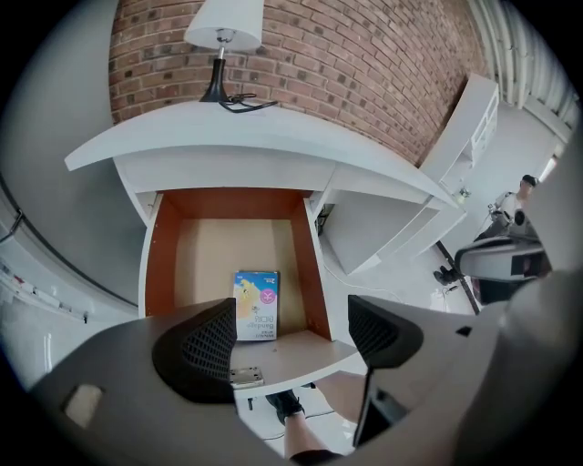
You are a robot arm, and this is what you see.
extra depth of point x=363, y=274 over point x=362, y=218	181 mm.
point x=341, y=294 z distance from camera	823 mm.
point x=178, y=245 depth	250 mm.
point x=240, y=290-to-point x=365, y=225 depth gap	496 mm.
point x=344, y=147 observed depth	139 mm.
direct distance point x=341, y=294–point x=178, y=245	888 mm.
